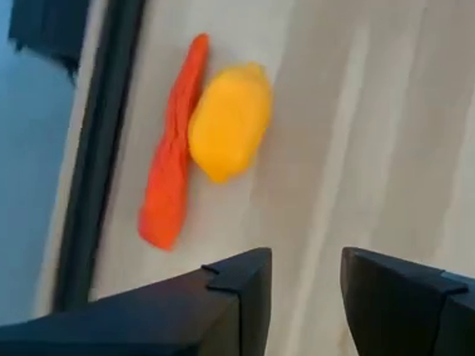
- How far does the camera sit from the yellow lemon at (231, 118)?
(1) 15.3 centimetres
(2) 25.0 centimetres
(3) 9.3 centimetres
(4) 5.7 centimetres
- (2)
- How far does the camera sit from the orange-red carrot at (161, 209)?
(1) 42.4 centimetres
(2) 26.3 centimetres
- (2)
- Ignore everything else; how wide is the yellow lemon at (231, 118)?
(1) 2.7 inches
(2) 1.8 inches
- (2)
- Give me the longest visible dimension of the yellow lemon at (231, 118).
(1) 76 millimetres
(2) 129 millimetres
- (1)
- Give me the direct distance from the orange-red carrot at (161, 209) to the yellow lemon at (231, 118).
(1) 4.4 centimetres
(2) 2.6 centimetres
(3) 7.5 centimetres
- (3)
